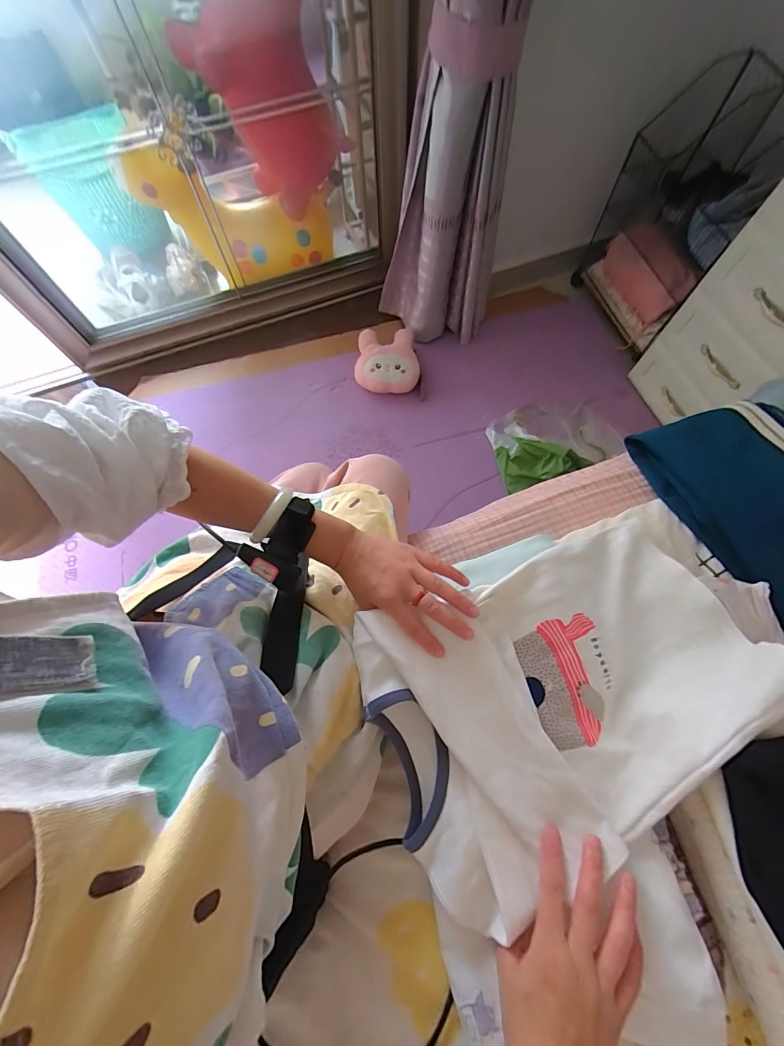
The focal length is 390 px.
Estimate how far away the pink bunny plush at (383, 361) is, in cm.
118.4
